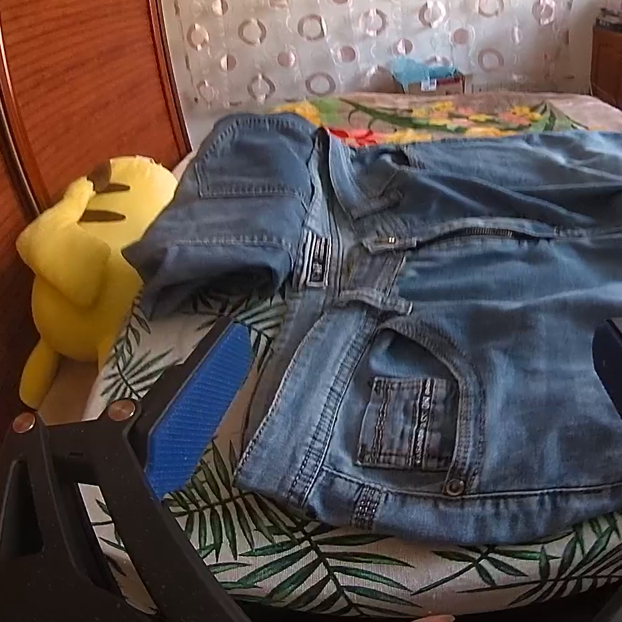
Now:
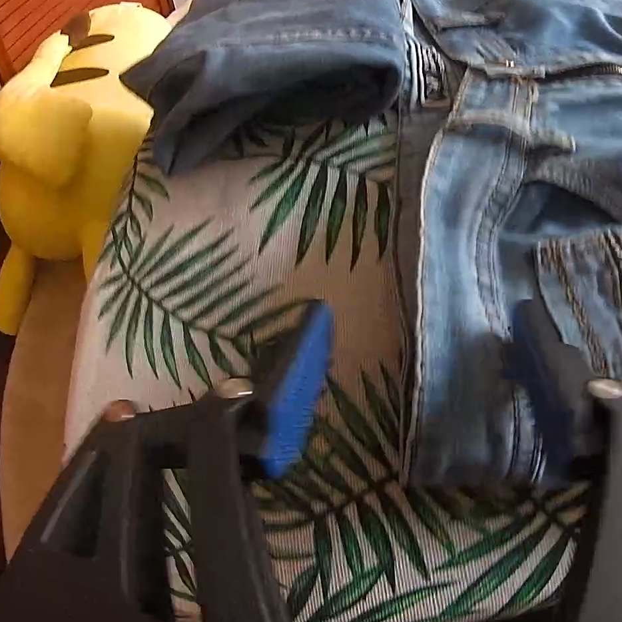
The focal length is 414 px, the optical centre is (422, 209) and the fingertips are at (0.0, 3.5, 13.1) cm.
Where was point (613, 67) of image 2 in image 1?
[477, 230]
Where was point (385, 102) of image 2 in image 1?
[274, 287]
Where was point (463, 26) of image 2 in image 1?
[371, 212]
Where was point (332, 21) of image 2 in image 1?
[246, 228]
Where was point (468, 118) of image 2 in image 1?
[344, 294]
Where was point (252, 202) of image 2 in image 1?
[196, 343]
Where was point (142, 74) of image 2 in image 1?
[134, 255]
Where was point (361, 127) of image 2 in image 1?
[268, 299]
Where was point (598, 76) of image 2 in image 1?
[460, 239]
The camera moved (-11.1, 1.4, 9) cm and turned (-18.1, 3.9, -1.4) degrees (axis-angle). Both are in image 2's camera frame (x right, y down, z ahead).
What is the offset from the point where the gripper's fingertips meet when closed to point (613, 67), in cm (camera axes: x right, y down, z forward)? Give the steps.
Same point in image 1: (477, 230)
Lens distortion: too large to triangulate
Depth ≈ 23.4 cm
Right of the camera ≈ 12.3 cm
Down from the camera ≈ -9.1 cm
From the fingertips = (right, down, depth) - fingertips = (12.3, -9.1, 23.4) - (0.0, 3.5, 13.1) = (12.3, -12.6, 10.3) cm
If I closed now, would that point be between the fingertips? no
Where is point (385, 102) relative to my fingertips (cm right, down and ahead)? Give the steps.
Same point in image 1: (274, 287)
Lens distortion: too large to triangulate
Depth ≈ 19.3 cm
Right of the camera = (x - centre x) · depth / focal length = (385 - 422) · 19.3 / 414 = -1.7 cm
Down from the camera = (y - centre y) · depth / focal length = (102 - 209) · 19.3 / 414 = -5.0 cm
From the fingertips = (right, down, depth) - fingertips = (-1.7, -5.0, 19.3) - (0.0, 3.5, 13.1) = (-1.7, -8.5, 6.2) cm
If I closed now, would that point be between the fingertips? no
